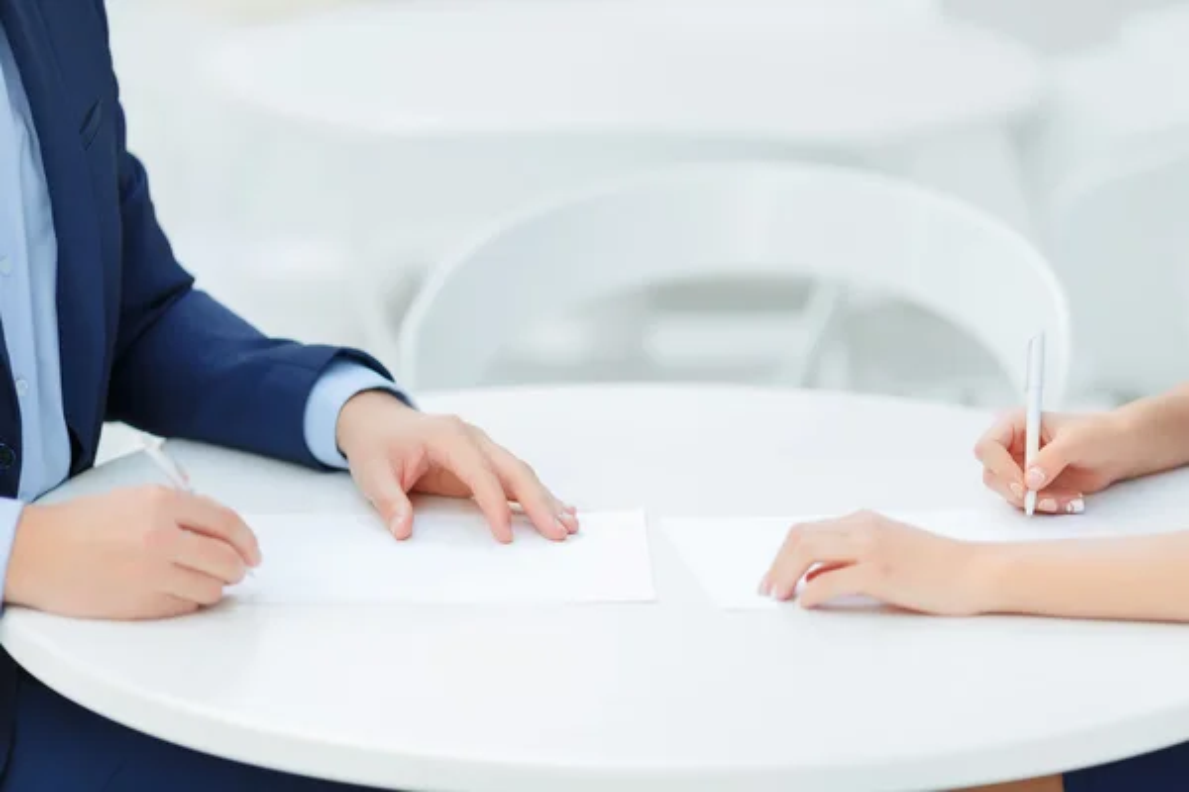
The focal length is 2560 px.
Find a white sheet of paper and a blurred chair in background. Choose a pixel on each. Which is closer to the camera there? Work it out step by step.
White sheet of paper: at (759, 541), depth ~ 165.9 cm
Blurred chair in background: at (736, 248), depth ~ 243.6 cm
Compare the depths: 165.9 < 243.6
Answer: white sheet of paper
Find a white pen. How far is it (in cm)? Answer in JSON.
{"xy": [1033, 412], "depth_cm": 171.1}
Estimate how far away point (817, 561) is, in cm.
156.1
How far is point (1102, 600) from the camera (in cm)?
153.1
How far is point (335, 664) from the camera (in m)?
1.483
